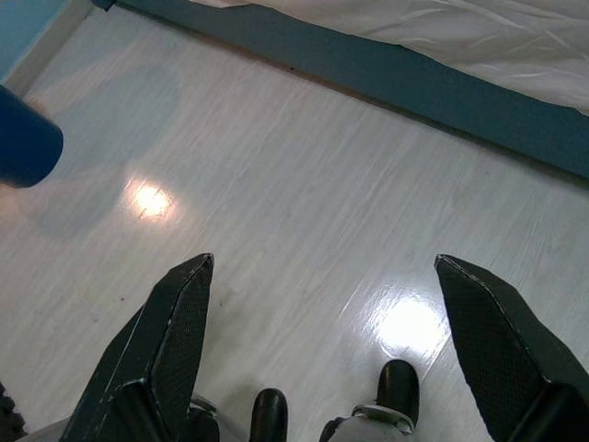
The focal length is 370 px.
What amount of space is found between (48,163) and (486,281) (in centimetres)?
123.8

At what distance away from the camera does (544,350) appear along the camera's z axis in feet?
0.23

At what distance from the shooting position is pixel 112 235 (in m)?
0.95

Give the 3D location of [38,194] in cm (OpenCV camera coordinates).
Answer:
(-72.5, -6.5, 105.9)

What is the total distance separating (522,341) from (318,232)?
719 mm

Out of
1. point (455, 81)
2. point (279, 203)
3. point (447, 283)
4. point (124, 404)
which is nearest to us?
point (124, 404)

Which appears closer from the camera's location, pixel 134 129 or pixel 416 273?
pixel 416 273

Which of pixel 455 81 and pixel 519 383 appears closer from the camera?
pixel 519 383

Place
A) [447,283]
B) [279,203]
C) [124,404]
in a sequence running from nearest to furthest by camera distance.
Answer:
[124,404]
[447,283]
[279,203]

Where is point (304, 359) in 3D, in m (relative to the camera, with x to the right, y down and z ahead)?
(0.020, 0.268, 0.708)

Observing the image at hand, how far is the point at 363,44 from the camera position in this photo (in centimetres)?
66.8

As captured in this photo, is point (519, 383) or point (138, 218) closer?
point (519, 383)

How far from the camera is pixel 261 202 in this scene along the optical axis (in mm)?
854

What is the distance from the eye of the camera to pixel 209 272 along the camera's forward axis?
11.1 centimetres

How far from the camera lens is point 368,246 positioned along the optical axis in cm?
75.2

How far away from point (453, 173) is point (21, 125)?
1.06 metres

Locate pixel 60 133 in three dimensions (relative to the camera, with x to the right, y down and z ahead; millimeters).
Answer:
(-691, -251, 1105)

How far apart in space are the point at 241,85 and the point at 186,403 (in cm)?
100.5

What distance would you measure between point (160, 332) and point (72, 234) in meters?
1.07

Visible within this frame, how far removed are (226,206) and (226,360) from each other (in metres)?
0.34

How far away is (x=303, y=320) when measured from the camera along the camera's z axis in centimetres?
73.3

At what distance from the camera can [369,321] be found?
701mm

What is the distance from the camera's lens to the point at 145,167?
98.4 cm
